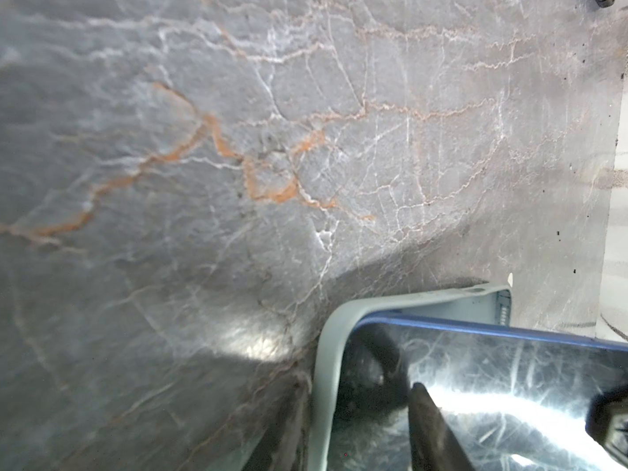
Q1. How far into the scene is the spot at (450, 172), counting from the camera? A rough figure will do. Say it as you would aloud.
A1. Five inches.

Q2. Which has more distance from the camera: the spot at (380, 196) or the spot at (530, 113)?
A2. The spot at (530, 113).

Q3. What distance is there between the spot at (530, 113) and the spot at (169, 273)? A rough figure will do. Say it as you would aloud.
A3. Nine inches.

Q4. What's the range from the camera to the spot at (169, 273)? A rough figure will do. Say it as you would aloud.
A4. Three inches.

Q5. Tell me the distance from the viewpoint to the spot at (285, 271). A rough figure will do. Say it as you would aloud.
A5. Four inches.

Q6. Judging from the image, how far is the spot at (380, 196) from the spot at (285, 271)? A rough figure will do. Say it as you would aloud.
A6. Two inches.

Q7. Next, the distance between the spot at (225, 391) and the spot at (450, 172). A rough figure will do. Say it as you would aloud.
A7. Five inches.

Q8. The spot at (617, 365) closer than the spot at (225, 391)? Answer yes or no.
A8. No.

